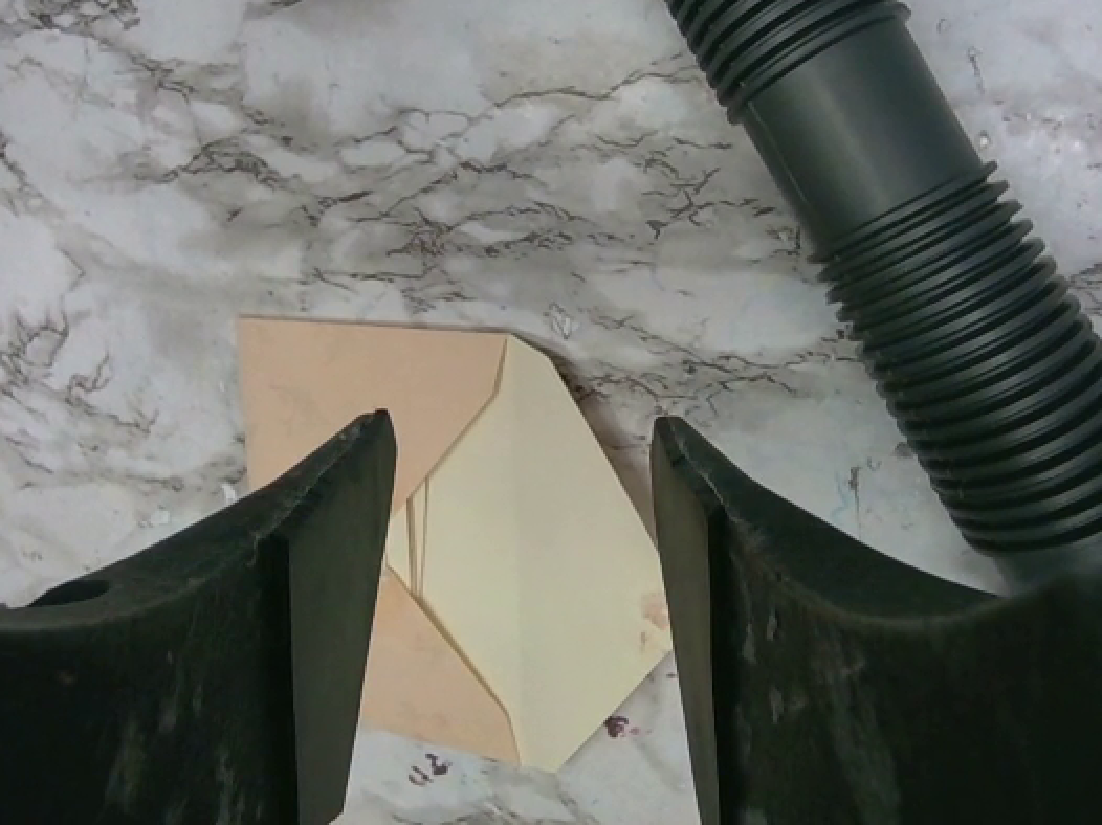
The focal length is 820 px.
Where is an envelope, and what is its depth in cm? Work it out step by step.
Pixel: (518, 625)
Opposite edges: (361, 325), (567, 756)
Size in the image = √((567 − 361)² + (756 − 325)²) = 478 px
Physical size ≈ 17.0 cm
Distance from the camera = focal length × physical size / size in the image = 820 × 17.0 / 478 = 29.2 cm
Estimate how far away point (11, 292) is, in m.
0.351
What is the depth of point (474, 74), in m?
0.258
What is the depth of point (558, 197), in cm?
25.6
